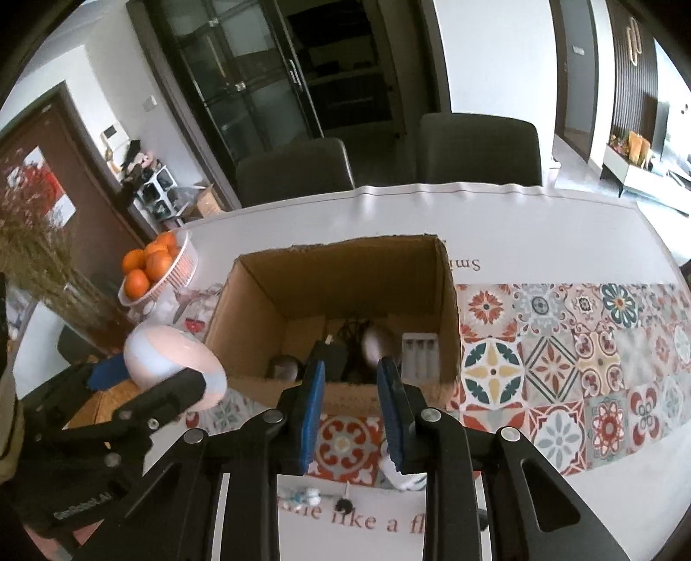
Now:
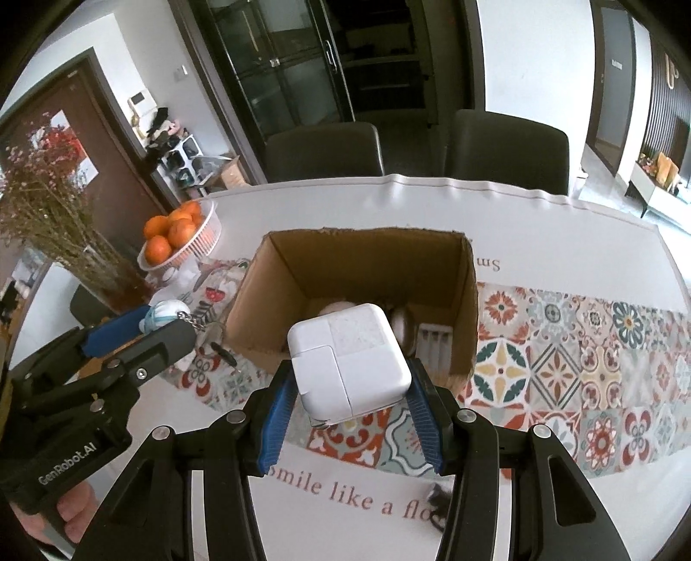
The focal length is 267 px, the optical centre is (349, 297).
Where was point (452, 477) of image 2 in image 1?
hidden
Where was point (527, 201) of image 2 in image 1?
[501, 197]
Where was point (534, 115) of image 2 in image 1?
[500, 111]
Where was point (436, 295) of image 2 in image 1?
[416, 303]
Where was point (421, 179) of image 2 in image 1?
[392, 188]
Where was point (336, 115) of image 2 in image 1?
[304, 134]
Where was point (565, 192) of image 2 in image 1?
[538, 183]
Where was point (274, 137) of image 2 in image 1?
[244, 161]
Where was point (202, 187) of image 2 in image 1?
[179, 218]
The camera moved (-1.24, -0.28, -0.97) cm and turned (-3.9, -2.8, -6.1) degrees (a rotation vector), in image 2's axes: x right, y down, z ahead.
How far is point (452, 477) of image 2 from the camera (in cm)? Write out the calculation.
In image 1: hidden, so can't triangulate
Depth by eye ~ 24.3 cm
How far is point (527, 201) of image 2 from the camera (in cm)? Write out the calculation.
In image 1: (501, 197)
Lens distortion: too large to triangulate
Depth by eye ~ 45.7 cm
